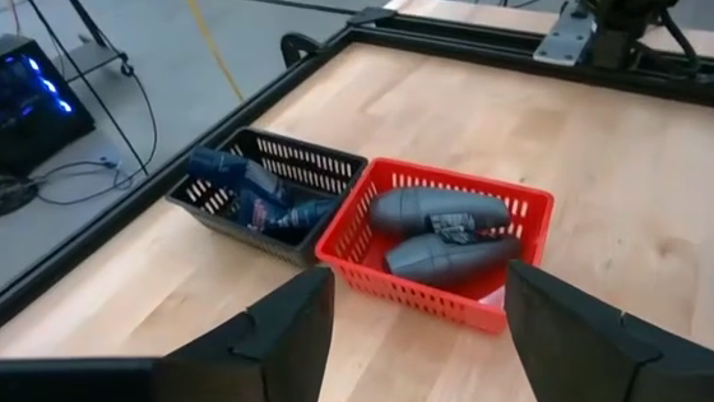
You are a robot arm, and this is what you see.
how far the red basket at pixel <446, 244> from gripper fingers approximately 20.5 cm
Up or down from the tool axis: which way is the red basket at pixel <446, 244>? down
